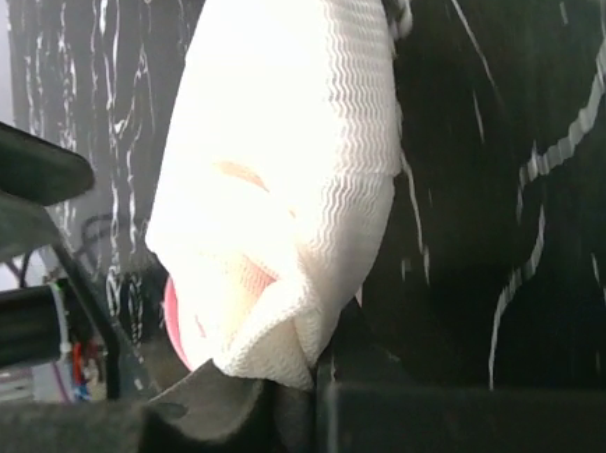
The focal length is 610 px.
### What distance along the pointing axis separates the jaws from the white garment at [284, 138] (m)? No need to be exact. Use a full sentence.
For the fingertips to be even with the white garment at [284, 138], the arm must advance 0.01m.

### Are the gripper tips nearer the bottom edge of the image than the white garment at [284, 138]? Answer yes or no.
Yes.

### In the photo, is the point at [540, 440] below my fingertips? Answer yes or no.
Yes.

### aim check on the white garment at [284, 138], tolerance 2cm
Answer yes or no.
No.

